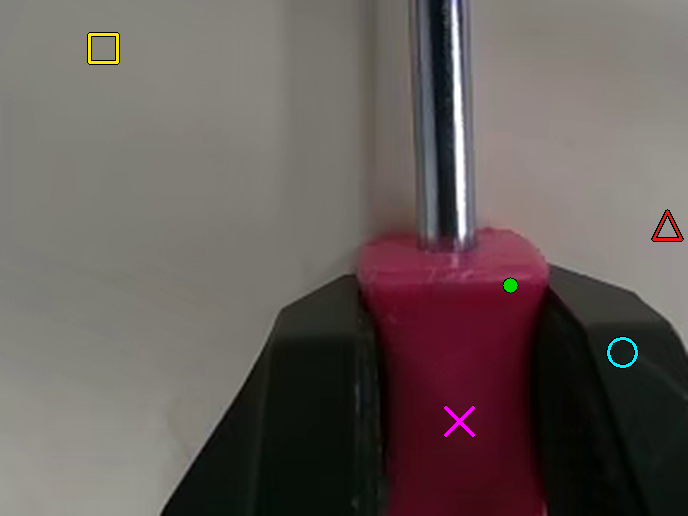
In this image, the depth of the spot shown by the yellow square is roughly nine centimetres.
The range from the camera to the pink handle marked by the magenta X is nine centimetres.
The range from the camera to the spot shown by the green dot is nine centimetres.
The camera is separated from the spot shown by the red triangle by ten centimetres.
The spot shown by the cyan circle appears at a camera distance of eight centimetres.
